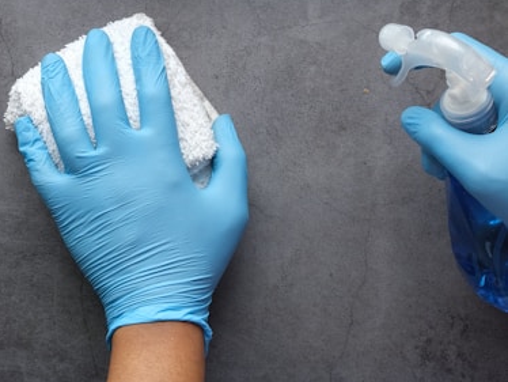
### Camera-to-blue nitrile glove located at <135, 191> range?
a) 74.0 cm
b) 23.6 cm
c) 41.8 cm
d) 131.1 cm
a

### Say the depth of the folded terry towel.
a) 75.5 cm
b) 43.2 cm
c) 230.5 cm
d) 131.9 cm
a

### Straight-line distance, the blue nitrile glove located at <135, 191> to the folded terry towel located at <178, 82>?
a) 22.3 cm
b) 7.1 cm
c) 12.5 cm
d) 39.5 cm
b

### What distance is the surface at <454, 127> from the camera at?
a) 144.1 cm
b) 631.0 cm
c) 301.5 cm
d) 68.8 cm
d

